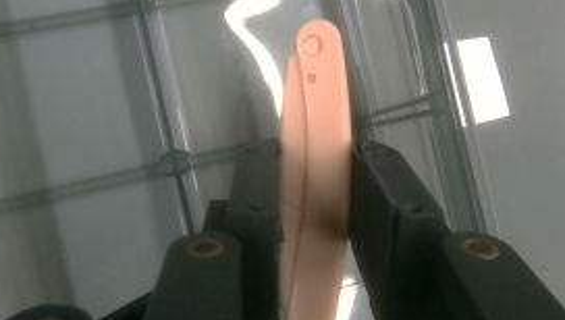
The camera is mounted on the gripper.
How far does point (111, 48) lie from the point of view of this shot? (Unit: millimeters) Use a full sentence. The camera is separated from point (111, 48) by 129 mm.
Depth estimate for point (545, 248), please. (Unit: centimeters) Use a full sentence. From the lens, point (545, 248) is about 15.5 cm away.
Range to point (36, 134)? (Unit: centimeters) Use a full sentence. The camera sees point (36, 134) at a depth of 12.6 cm.
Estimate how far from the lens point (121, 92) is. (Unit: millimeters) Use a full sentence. The depth of point (121, 92) is 130 mm.
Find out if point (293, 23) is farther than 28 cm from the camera no
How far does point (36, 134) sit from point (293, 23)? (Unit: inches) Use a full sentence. Point (36, 134) lies at a distance from point (293, 23) of about 3.3 in.
